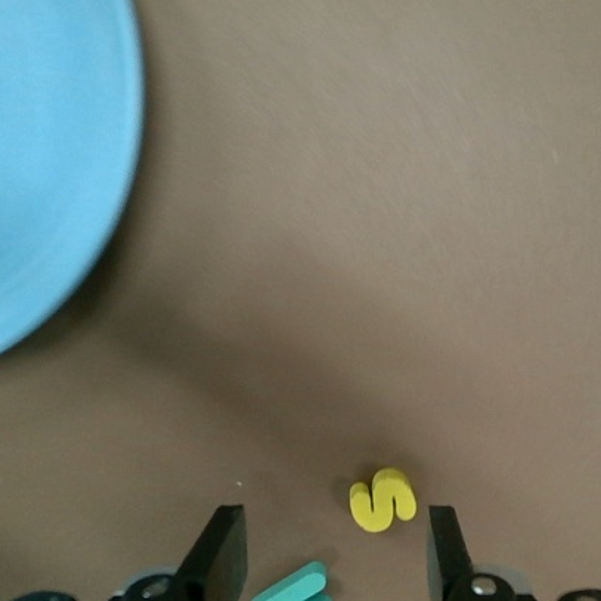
Query: Report fingertip-to-blue plate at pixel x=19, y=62 range.
Result: about 18.0 cm
